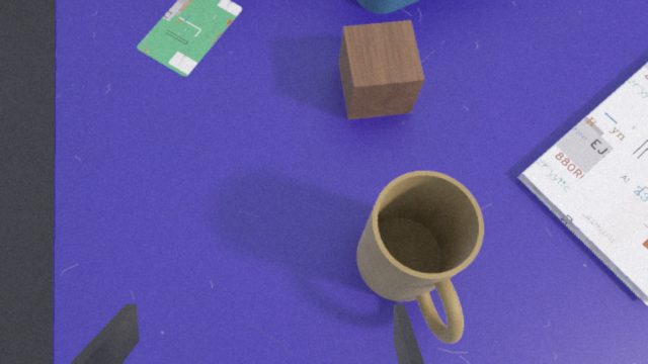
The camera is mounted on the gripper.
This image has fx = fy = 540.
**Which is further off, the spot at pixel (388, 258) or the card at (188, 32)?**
the card at (188, 32)

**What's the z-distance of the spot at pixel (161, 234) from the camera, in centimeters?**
approx. 41.8 cm

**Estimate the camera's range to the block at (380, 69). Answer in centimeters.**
approx. 41.3 cm

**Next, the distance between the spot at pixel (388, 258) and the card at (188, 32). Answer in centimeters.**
approx. 28.8 cm

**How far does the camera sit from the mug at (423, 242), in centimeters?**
approx. 41.9 cm

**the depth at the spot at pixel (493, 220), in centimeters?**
approx. 43.2 cm

